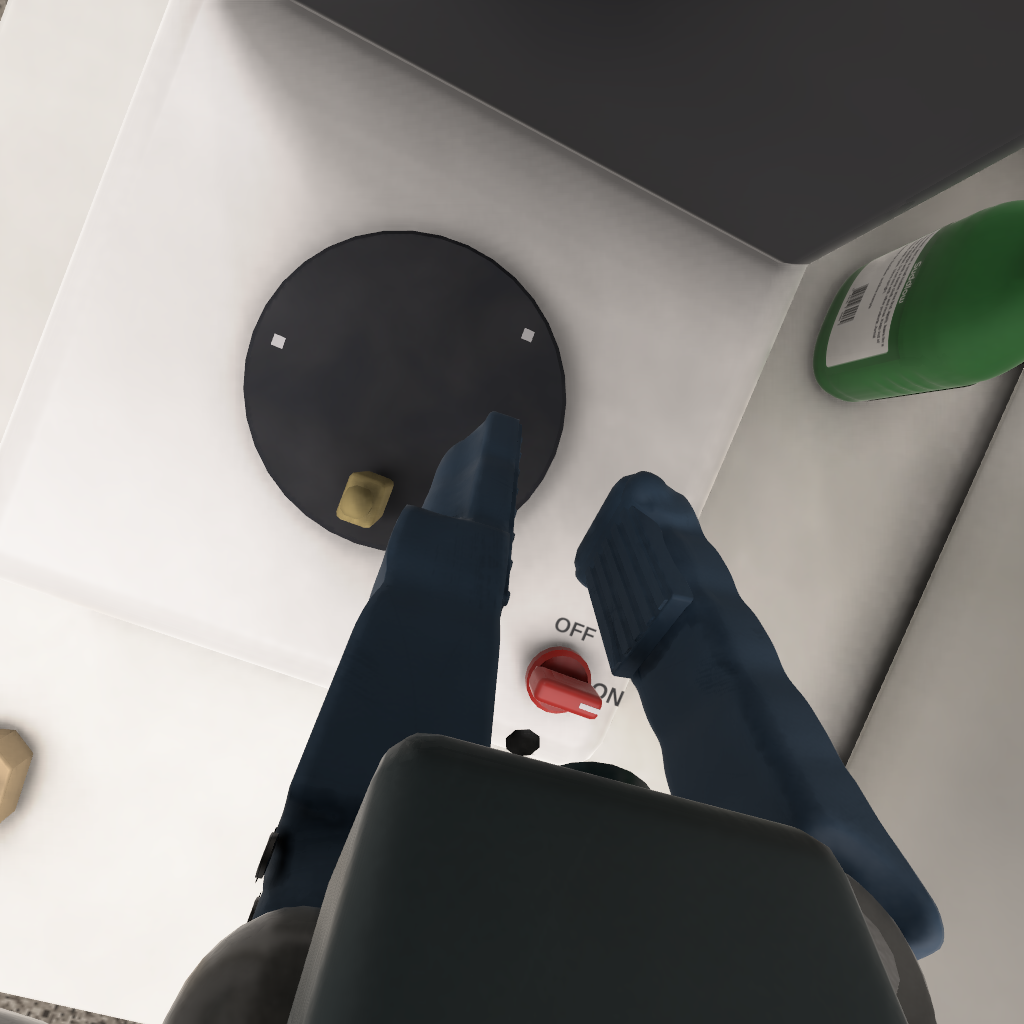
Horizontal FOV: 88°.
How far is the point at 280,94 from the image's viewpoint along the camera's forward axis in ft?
0.645

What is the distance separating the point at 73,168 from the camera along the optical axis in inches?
10.21

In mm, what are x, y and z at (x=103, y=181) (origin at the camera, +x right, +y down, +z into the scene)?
(-152, -123, 198)

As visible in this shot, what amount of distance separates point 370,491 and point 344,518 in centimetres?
1.3

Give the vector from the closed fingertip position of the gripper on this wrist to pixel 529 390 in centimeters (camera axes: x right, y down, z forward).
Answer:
(0.8, -3.5, 5.4)

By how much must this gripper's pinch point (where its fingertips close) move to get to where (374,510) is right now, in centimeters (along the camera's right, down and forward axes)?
(-4.2, 1.1, 2.0)

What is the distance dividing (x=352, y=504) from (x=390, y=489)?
0.119 ft

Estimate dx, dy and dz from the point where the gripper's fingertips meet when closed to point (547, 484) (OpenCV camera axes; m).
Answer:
(0.017, 0.000, 0.073)

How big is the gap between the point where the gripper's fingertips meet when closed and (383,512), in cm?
6.9

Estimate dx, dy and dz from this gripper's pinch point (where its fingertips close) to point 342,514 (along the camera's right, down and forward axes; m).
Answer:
(-0.052, 0.013, 0.018)

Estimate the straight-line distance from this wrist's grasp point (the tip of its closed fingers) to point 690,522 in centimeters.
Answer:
5.2

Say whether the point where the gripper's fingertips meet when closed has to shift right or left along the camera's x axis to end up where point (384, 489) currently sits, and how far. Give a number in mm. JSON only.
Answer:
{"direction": "left", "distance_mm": 39}

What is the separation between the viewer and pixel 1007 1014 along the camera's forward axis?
22.0 cm

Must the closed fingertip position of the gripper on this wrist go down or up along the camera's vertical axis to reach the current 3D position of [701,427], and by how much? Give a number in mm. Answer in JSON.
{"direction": "up", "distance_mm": 25}

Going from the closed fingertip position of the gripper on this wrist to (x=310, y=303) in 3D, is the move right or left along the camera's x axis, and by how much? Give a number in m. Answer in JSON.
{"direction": "left", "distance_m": 0.071}

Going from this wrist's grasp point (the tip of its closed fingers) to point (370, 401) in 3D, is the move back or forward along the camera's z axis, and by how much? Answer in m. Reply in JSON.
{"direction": "forward", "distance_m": 0.047}

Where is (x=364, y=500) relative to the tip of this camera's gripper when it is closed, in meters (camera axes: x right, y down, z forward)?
(-0.042, 0.008, 0.006)

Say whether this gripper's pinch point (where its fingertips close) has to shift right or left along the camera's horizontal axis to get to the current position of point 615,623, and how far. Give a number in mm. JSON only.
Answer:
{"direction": "right", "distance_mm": 26}

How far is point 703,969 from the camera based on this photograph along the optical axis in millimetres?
26
